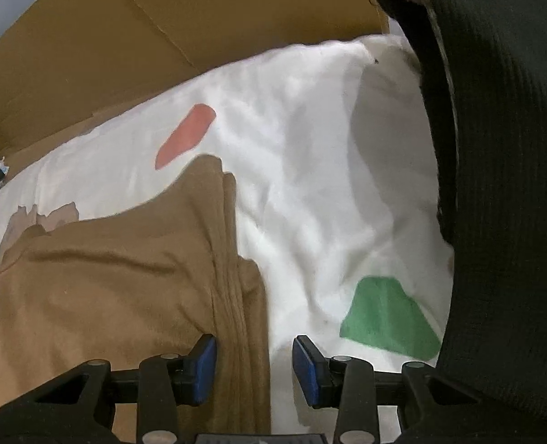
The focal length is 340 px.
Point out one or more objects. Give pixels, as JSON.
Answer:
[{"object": "black garment", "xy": [536, 182]}]

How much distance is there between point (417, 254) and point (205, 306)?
11.8 cm

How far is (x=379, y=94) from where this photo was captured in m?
0.25

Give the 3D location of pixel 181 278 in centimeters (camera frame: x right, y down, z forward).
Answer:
(-5.4, 3.2, 19.0)

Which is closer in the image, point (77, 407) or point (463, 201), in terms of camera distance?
point (77, 407)

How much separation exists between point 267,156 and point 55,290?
19.8 centimetres

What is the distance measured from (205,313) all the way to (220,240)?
0.05 meters

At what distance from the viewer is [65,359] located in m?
0.18

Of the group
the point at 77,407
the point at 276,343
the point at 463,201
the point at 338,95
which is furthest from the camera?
the point at 338,95

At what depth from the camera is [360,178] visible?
0.702 ft

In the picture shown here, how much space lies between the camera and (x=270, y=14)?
1.052 ft

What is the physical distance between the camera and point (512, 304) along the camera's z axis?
10.0 centimetres

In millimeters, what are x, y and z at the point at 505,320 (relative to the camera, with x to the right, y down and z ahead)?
(89, 34, 102)

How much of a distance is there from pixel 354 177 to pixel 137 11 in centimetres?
27.7

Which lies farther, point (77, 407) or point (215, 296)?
point (215, 296)

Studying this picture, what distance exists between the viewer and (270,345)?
0.566 ft

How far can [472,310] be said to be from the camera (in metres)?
0.11

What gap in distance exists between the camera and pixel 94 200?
0.994 feet
